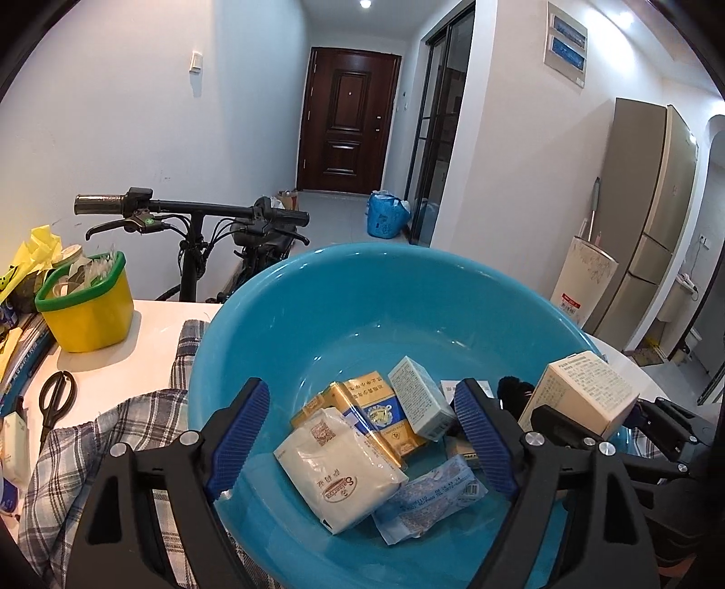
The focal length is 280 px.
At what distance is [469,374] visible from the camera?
28.9cm

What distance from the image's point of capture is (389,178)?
337.5cm

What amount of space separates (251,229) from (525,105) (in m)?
1.442

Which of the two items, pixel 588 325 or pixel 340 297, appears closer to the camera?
pixel 340 297

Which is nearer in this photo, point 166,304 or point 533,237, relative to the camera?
point 166,304

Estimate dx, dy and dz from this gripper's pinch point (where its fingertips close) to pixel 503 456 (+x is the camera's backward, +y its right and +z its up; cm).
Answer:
(6.0, 4.5, -1.2)

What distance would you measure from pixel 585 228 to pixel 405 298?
1.775 m

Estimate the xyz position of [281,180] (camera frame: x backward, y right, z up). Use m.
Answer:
(-2.625, -0.851, 1.316)

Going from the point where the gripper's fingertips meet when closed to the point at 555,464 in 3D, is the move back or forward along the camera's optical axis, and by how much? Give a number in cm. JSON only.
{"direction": "back", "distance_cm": 7.3}

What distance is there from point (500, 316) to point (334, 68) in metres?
3.982

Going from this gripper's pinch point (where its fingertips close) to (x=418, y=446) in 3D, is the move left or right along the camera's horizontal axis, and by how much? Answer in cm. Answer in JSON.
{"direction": "right", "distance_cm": 4.5}

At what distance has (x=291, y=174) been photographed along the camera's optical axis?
10.251 feet

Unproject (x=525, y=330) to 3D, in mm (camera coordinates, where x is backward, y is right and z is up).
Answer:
(-269, 180, -27)

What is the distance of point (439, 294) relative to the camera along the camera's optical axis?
0.317m

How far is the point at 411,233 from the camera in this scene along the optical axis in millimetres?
2597

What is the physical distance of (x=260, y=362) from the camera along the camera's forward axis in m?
0.193

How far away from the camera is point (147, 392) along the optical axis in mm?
210

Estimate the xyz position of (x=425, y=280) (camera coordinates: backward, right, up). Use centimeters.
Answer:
(-31.6, 7.3, 2.9)

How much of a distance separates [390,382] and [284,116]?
285.2 cm

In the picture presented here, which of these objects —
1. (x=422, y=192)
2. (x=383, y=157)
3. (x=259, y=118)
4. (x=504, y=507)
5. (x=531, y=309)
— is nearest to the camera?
(x=504, y=507)

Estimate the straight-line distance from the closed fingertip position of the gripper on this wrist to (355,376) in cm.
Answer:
14.2

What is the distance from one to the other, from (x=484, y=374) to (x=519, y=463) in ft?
0.801

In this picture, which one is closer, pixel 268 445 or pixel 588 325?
pixel 268 445

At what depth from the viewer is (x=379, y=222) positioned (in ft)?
8.218

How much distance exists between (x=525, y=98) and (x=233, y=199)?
1726mm

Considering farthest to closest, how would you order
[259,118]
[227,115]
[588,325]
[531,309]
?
[259,118], [588,325], [227,115], [531,309]

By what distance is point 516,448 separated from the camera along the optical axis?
0.069 meters
